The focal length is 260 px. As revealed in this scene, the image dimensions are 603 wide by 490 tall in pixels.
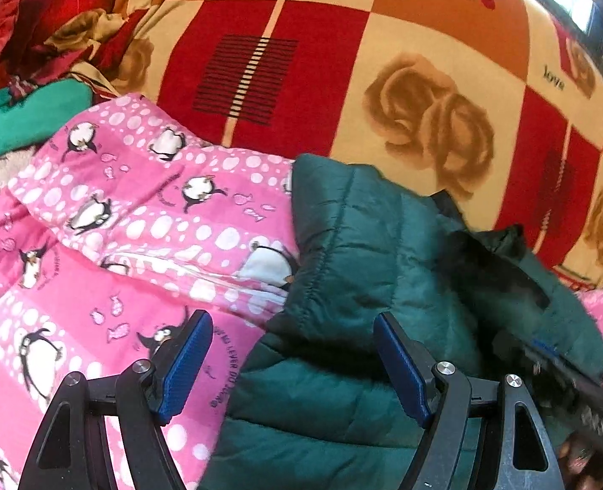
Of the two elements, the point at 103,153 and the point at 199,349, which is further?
the point at 103,153

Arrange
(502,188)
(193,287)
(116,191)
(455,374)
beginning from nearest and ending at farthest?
(455,374) < (193,287) < (116,191) < (502,188)

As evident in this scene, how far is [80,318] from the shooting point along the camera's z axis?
13.7cm

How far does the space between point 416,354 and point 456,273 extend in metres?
0.13

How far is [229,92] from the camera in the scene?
0.979 feet

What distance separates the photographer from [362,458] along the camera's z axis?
10.4 cm

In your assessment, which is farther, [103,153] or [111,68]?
[111,68]

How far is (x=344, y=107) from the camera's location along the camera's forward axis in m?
0.29

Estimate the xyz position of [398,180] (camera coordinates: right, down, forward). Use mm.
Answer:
(123, -83, 309)

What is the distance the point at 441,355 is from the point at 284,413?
98 mm

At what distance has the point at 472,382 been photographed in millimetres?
66

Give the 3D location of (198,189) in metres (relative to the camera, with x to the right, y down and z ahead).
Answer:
(-0.104, -0.057, 0.245)

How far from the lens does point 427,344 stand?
13.7 centimetres

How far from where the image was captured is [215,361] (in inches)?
5.58

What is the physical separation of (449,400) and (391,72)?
350 millimetres

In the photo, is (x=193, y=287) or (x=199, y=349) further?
(x=193, y=287)

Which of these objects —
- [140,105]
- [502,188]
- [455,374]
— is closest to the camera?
[455,374]

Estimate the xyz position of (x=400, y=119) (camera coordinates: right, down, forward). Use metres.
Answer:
(0.126, -0.159, 0.287)

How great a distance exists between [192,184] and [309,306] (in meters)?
0.19

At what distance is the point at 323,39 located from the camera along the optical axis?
0.27 m

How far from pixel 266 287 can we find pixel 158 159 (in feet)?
0.69

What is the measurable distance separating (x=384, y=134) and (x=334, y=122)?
0.209 feet

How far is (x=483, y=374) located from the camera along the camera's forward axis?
0.446 feet
